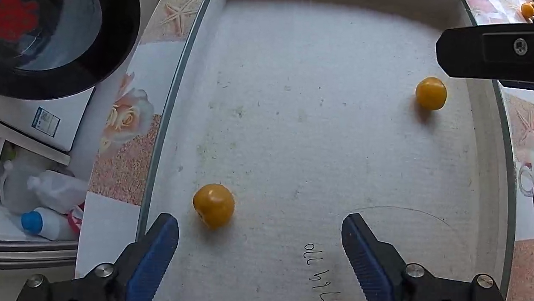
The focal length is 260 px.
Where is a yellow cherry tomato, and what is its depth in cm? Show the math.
Position in the image: (215, 205)
Edge pixels: (203, 186), (227, 222)
Span in the image = sqrt((227 - 203)**2 + (222 - 186)**2) = 43 px
True span ~ 2.3 cm
Distance from the camera = focal length * true span / span in the image = 260 * 2.3 / 43 = 13.9 cm
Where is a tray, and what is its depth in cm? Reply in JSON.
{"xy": [305, 58], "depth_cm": 17.2}
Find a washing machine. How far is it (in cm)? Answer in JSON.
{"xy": [47, 40], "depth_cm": 52.9}
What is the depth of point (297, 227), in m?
0.14
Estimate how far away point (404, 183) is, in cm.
14.0
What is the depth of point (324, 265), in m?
0.13
